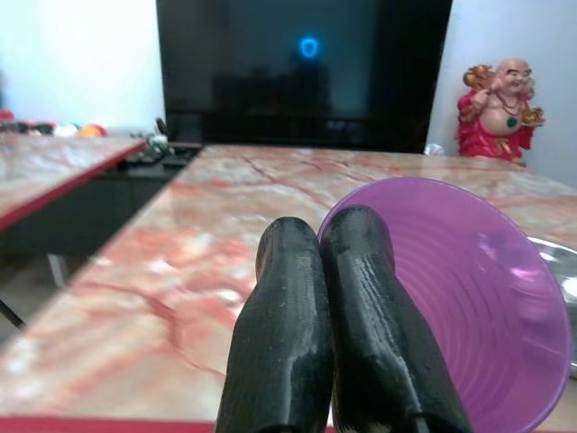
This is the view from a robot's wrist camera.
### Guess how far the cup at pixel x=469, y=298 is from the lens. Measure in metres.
The cup at pixel x=469, y=298 sits about 0.128 m away.

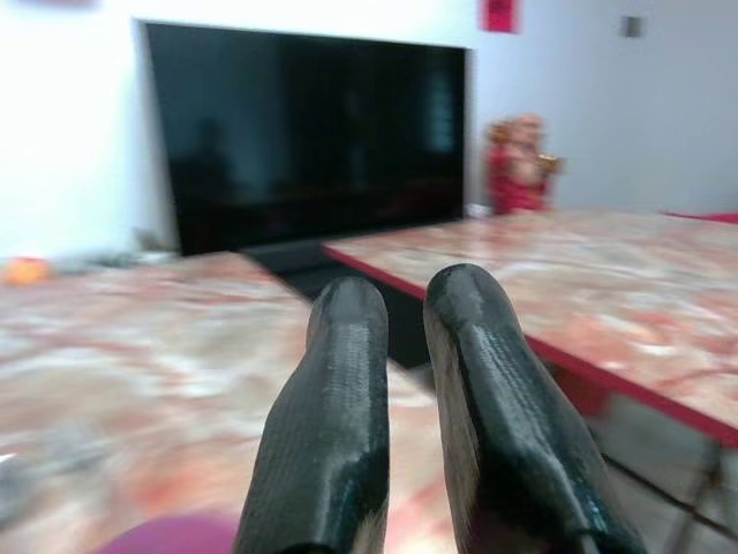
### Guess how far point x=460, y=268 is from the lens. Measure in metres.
Point x=460, y=268 sits about 0.102 m away.

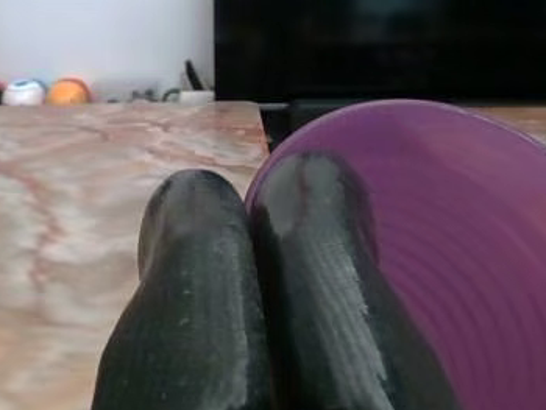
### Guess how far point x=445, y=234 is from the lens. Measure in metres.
Point x=445, y=234 sits about 0.134 m away.

